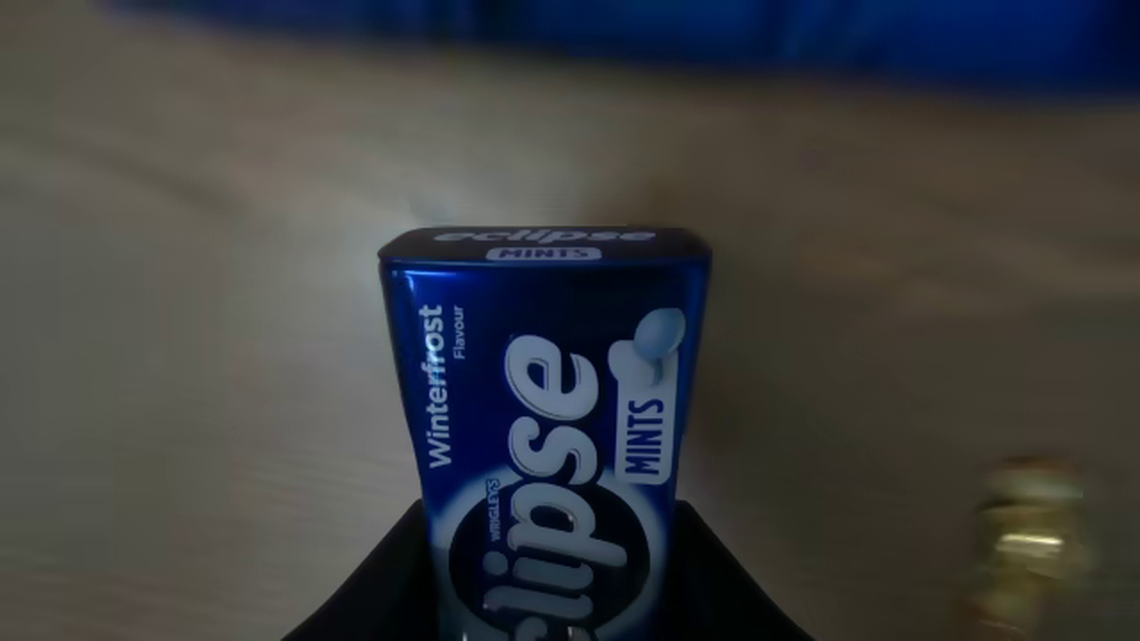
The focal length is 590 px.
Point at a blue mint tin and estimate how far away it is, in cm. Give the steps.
Position in the image: (553, 465)
Opposite edges: (410, 434), (683, 434)
Apparent span = 683 - 410 = 273 px
Physical span ~ 3.4 cm
Depth = focal length * physical span / apparent span = 590 * 3.4 / 273 = 7.3 cm
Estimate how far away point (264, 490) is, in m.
0.20
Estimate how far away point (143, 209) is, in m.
0.20
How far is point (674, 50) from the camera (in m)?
0.18
